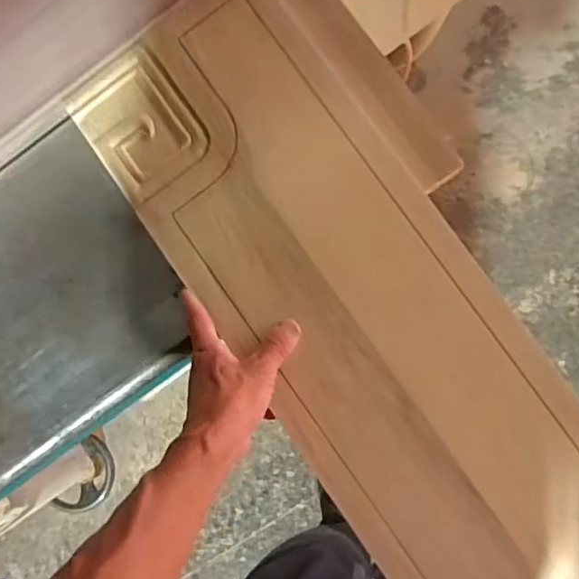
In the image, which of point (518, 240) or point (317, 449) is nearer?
point (317, 449)

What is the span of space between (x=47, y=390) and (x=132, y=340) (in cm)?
10.1

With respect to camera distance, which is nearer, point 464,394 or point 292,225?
point 464,394

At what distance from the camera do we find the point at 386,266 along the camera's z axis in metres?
0.492

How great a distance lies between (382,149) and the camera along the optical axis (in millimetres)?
514

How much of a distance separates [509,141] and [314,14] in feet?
3.023

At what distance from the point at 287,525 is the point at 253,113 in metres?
1.017

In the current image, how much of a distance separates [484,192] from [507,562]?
3.401 feet

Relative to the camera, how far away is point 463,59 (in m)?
1.388

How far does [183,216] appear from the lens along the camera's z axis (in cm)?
54.0

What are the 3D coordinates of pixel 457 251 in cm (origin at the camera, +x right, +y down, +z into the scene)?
(14.4, -3.1, 48.2)

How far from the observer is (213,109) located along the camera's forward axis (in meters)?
0.549

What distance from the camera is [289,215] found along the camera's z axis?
1.699 feet

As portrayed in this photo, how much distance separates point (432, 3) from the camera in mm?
852

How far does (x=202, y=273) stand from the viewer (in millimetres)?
525

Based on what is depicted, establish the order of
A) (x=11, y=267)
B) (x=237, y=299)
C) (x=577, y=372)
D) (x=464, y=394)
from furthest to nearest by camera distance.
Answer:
(x=577, y=372)
(x=11, y=267)
(x=237, y=299)
(x=464, y=394)

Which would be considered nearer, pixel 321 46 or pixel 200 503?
pixel 200 503

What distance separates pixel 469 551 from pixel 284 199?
340 millimetres

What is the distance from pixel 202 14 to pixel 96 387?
1.172 feet

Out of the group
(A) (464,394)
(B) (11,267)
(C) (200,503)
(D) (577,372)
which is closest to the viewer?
(C) (200,503)

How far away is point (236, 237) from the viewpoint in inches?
20.73

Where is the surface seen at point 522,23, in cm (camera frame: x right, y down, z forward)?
(54.8, -61.2, 137.8)

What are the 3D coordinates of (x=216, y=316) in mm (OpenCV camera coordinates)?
(-63, 26, 513)
